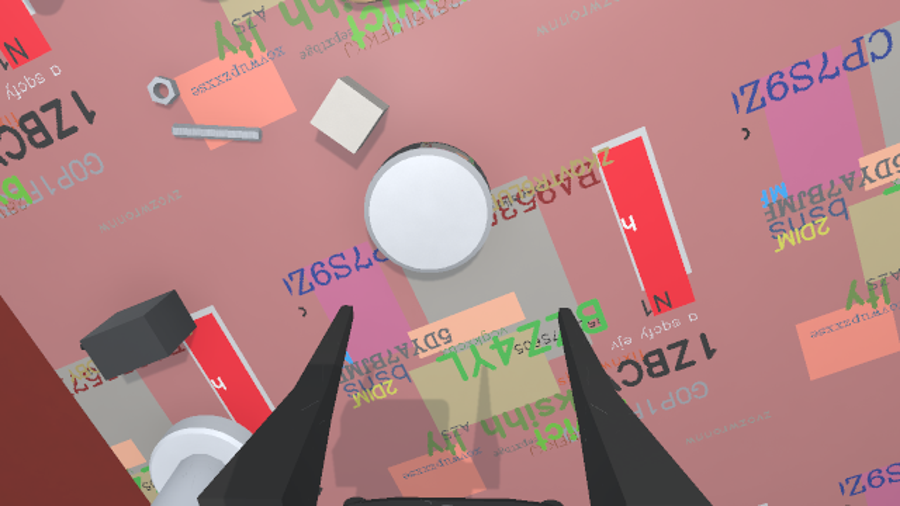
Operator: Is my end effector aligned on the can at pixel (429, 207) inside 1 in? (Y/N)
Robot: N
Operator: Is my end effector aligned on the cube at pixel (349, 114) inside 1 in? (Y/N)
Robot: N
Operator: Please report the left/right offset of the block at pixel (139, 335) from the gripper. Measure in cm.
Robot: left by 21.6 cm
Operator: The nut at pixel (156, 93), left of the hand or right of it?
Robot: left
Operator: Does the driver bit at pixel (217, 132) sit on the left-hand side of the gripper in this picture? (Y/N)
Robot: Y
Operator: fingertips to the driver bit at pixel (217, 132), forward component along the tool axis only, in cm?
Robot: around 23.3 cm
